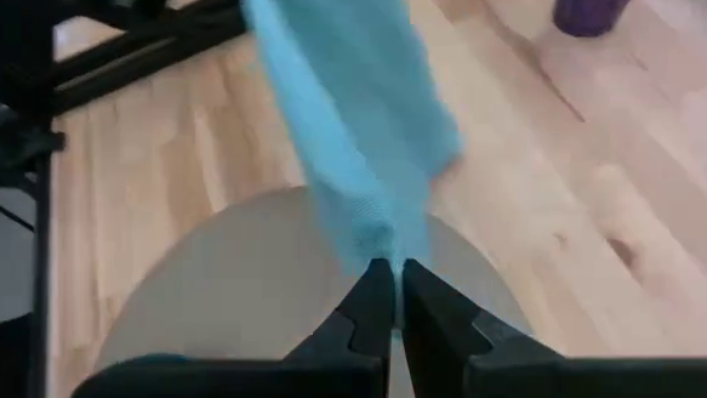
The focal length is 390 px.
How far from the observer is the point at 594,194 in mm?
327

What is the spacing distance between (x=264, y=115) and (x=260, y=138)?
1.22 inches

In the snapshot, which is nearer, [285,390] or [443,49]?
[285,390]

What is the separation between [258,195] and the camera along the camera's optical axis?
0.39 meters

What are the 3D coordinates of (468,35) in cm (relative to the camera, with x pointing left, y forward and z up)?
(-12.5, 43.0, 17.7)

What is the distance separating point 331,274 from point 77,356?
251mm

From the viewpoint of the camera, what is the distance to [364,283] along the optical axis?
0.09 metres

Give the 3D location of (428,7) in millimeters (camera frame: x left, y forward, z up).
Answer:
(-87, 460, 222)

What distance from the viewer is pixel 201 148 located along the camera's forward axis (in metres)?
0.44

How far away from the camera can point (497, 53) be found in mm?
411

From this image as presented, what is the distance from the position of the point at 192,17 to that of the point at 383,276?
1.724 ft

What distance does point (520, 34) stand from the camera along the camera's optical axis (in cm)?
41.6

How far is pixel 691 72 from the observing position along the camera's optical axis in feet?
1.17

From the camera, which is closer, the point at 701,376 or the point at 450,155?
the point at 701,376

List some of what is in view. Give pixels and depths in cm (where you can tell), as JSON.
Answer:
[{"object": "cloth", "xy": [352, 120]}, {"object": "mat", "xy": [244, 290], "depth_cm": 35.3}]

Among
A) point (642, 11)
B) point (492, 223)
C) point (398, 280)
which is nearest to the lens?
point (398, 280)

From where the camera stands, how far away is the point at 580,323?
28.8cm

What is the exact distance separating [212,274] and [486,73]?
33.6 centimetres
